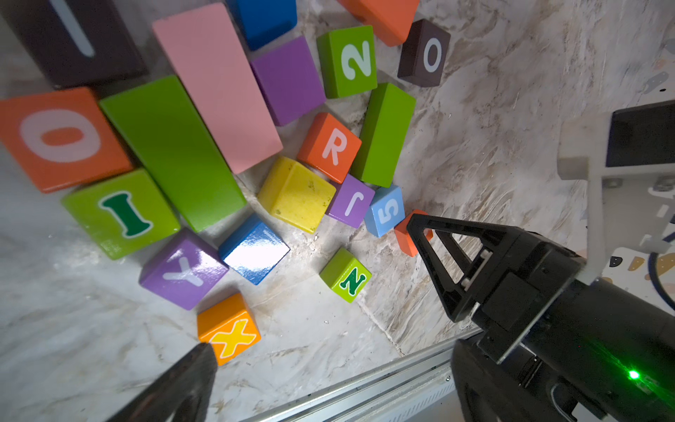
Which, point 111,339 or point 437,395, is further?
point 437,395

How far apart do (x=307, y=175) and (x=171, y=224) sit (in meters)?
0.07

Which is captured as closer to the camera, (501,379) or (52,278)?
(501,379)

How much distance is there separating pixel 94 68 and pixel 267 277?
0.12 meters

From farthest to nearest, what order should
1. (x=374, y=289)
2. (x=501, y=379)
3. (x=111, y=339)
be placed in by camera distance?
(x=374, y=289) → (x=111, y=339) → (x=501, y=379)

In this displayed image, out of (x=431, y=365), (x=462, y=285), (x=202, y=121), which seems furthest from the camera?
(x=431, y=365)

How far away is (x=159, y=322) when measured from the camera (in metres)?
0.14

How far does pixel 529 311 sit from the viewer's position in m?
0.12

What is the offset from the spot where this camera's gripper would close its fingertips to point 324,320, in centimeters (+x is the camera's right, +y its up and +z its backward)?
(-0.8, -3.2, -11.2)

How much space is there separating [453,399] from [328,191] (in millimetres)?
538

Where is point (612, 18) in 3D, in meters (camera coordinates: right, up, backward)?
(0.359, 0.243, -0.306)

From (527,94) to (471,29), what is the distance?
0.13m

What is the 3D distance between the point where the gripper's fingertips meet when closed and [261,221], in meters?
0.07

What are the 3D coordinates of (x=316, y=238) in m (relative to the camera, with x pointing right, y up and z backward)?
(-0.012, -0.014, -0.175)

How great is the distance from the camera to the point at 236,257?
0.432ft

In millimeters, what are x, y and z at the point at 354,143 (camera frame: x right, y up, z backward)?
(13, 44, -148)

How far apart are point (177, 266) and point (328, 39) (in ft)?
0.43

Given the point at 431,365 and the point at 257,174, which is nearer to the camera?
the point at 257,174

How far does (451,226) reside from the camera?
0.566 ft

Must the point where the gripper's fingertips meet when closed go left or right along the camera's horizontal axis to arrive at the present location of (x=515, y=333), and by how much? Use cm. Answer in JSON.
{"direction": "right", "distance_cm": 9.5}

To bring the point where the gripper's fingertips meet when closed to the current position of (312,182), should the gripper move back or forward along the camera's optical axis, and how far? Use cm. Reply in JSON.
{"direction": "forward", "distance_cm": 3.0}

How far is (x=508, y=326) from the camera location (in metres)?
0.12

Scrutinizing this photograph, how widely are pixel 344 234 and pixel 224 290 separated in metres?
0.09

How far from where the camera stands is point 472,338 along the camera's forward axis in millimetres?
412

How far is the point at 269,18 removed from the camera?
0.11 metres

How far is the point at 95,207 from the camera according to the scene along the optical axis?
9.2 centimetres

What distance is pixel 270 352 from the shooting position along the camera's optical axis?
0.19 m
